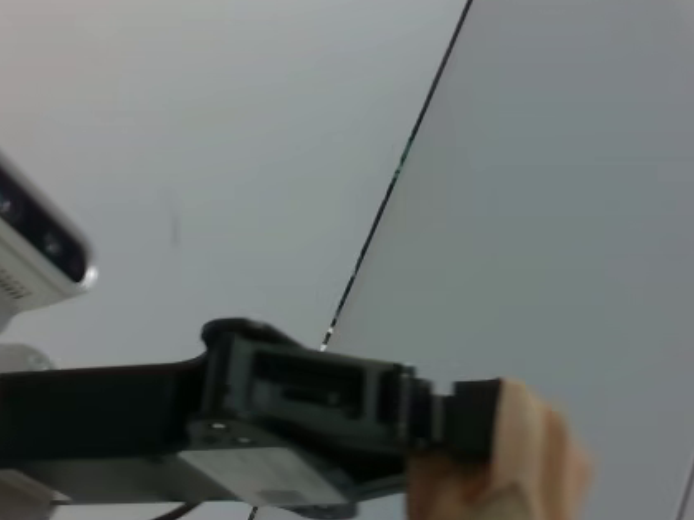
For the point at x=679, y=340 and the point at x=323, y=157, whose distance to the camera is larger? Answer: point at x=323, y=157
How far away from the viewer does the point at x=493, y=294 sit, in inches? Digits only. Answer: 30.0
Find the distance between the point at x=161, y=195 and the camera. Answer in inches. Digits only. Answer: 32.1
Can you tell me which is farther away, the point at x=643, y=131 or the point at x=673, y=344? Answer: point at x=643, y=131
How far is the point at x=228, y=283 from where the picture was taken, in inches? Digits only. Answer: 33.5
